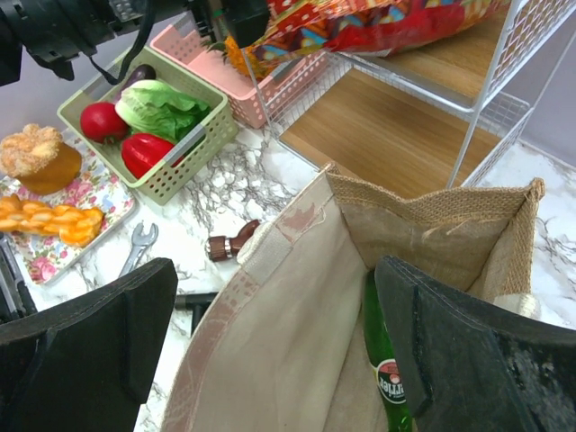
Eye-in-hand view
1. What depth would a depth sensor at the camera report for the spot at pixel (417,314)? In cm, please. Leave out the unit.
10
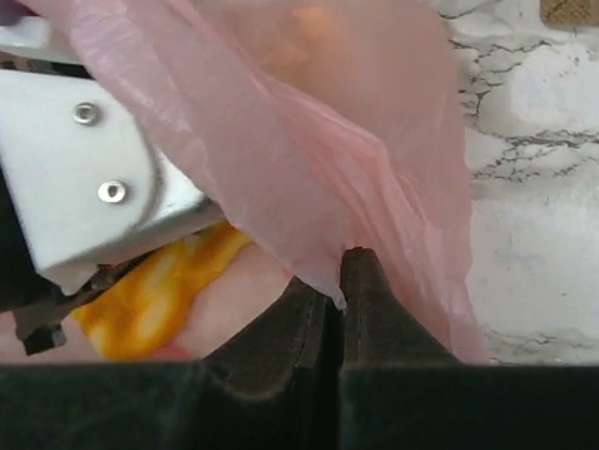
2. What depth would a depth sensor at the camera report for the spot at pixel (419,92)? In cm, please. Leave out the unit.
27
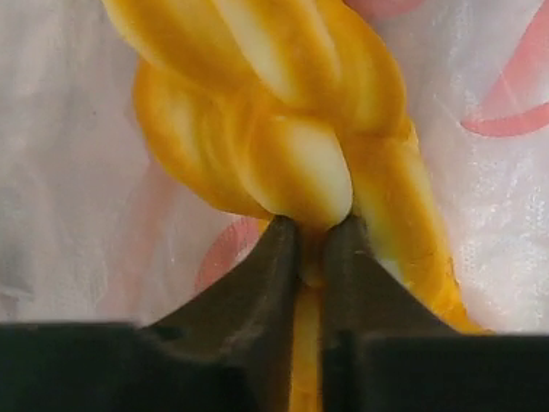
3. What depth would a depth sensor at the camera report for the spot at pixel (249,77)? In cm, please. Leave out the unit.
13
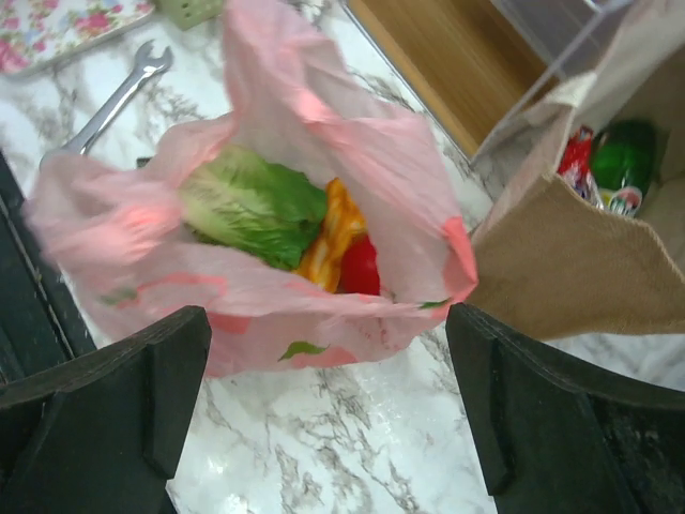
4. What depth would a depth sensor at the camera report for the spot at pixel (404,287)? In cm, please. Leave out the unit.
28
